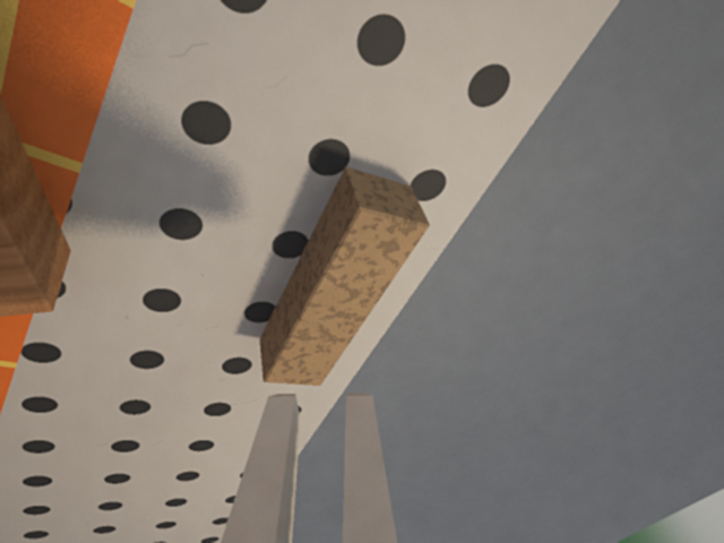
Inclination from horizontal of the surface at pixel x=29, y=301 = 0°
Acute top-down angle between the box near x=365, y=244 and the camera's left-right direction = 64°
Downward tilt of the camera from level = 43°
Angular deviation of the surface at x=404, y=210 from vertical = 0°
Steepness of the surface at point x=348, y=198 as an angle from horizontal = 90°
